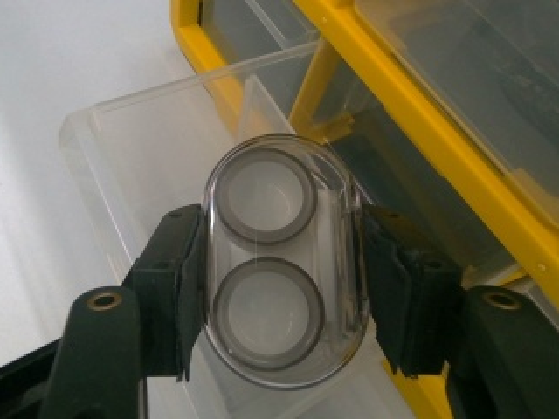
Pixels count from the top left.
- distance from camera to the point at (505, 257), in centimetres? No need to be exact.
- 14 centimetres
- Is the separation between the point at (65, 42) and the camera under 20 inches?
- yes
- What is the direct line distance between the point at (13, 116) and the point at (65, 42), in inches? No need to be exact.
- 3 inches
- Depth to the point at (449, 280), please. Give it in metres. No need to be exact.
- 0.07 metres
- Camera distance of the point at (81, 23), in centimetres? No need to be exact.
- 28 centimetres
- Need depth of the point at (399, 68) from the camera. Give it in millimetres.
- 146 millimetres
